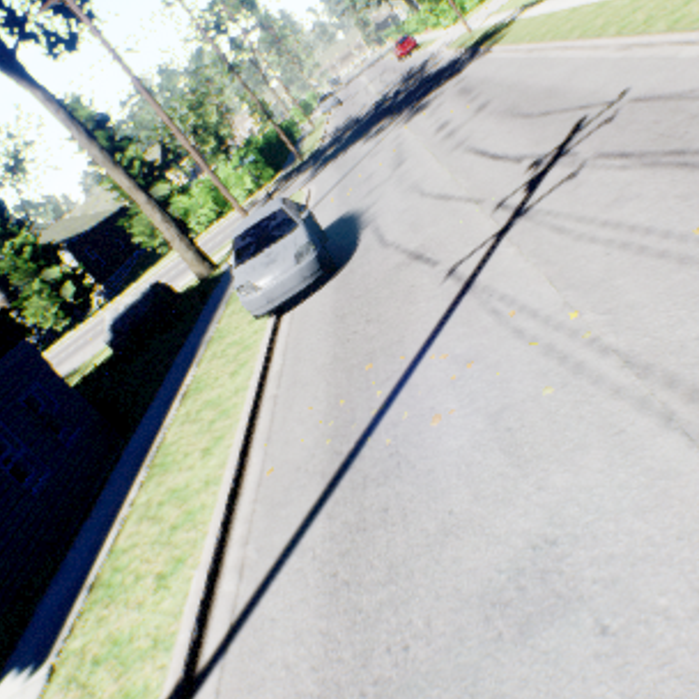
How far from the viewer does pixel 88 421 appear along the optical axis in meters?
19.3

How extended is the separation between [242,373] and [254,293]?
2196 millimetres

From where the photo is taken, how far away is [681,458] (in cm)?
457

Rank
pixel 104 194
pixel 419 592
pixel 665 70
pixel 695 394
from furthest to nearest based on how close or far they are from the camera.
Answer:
pixel 104 194, pixel 665 70, pixel 419 592, pixel 695 394

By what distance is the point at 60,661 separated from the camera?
815 cm

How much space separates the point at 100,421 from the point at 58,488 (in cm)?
303

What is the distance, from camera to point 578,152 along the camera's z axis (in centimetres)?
1071

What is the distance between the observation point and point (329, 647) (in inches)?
216

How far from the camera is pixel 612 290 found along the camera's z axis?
22.2ft

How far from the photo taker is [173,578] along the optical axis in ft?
26.0

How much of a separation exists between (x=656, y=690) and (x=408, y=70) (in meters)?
49.0

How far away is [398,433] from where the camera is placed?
7396 mm

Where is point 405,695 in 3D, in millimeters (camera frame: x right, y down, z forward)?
(360, 2083, 4629)

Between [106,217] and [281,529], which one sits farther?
[106,217]

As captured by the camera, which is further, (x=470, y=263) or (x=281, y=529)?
(x=470, y=263)

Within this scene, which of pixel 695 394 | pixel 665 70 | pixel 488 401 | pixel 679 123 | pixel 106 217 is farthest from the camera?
pixel 106 217

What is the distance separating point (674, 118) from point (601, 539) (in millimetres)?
6858

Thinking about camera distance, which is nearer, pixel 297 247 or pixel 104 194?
pixel 297 247

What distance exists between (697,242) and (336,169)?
76.1ft

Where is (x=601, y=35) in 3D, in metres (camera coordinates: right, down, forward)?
(5.79, -7.22, 16.03)

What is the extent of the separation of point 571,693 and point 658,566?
830 mm

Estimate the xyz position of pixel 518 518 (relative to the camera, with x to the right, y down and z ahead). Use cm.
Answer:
(120, 116, 518)

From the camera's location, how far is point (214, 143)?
58.1 m
